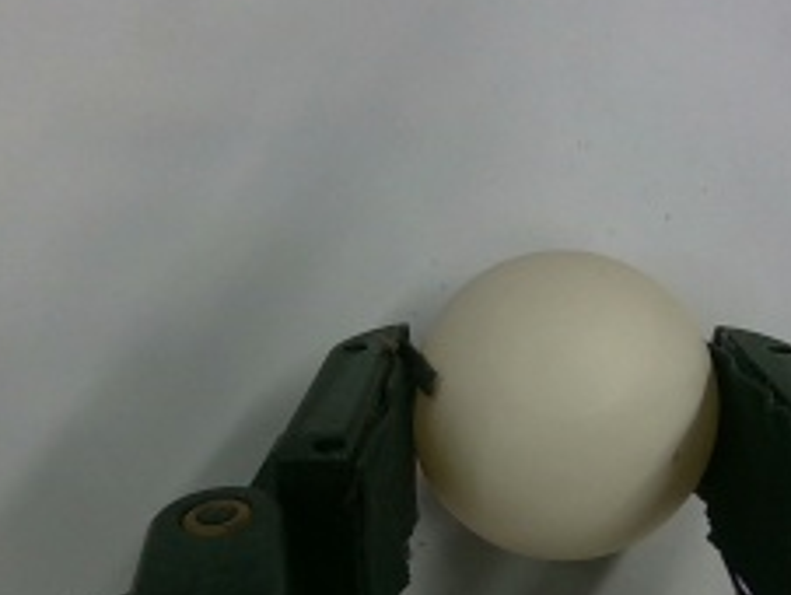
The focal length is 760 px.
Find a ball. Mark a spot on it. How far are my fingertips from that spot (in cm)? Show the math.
Where the fingertips would meet: pixel (559, 408), depth ≈ 11.2 cm
Ball: pixel (565, 425), depth ≈ 7.5 cm
Forward = object depth − fingertip depth = 7.5 − 11.2 = -3.7 cm
Right of the fingertips ≈ -0.3 cm
Down from the fingertips ≈ -0.1 cm
Distance = √(forward² + right² + down²) = √((-3.7)² + (-0.3)² + (-0.1)²) = 3.7 cm
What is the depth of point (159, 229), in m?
0.125
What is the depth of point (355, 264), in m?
0.126
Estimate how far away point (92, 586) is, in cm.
11.3
